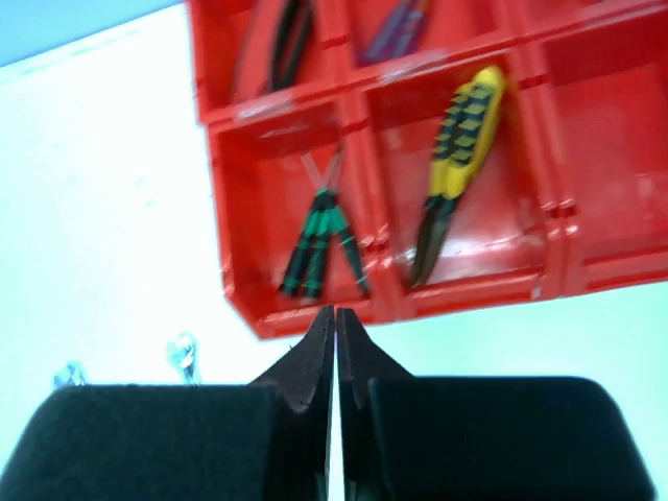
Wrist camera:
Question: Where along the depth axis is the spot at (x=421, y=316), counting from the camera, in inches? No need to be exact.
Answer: roughly 13 inches

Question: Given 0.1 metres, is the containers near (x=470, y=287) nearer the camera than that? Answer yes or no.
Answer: no

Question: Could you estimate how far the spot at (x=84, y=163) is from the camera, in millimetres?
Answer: roughly 448 millimetres

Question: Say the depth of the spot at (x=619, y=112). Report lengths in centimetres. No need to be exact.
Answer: roughly 32 centimetres

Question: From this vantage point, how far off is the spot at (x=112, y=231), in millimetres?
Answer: roughly 432 millimetres

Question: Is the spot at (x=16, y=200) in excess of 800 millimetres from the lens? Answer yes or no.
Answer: no

